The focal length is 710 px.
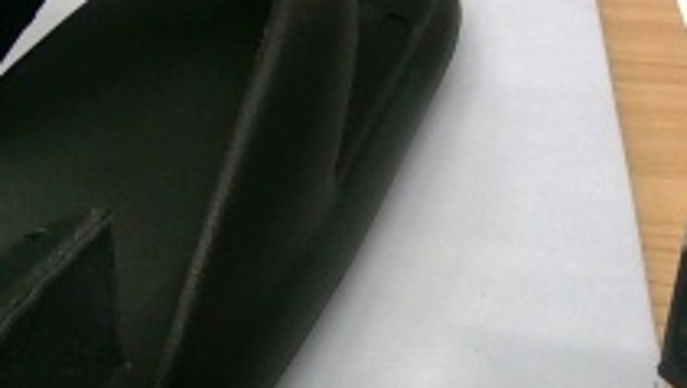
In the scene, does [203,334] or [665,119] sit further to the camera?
[665,119]

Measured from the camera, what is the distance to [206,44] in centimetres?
20.6

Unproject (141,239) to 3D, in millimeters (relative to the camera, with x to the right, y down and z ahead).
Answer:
(-42, 10, 146)

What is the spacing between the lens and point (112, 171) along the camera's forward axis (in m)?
0.163

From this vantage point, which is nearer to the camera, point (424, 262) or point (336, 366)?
point (336, 366)

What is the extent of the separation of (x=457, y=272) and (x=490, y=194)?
30mm

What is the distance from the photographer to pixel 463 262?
6.65 inches

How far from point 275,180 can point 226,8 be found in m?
0.109

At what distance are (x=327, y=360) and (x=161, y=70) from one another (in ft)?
0.314

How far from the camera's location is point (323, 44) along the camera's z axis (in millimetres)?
152

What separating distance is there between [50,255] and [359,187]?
3.36 inches

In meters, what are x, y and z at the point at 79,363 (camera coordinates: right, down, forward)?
(-0.031, 0.020, 0.081)

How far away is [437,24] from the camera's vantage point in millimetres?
214

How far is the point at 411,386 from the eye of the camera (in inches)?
5.64

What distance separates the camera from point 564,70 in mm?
233

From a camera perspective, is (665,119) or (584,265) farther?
(665,119)

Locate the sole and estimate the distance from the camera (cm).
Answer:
[125,138], 17.2 cm

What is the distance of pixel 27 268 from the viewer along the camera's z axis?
0.247ft
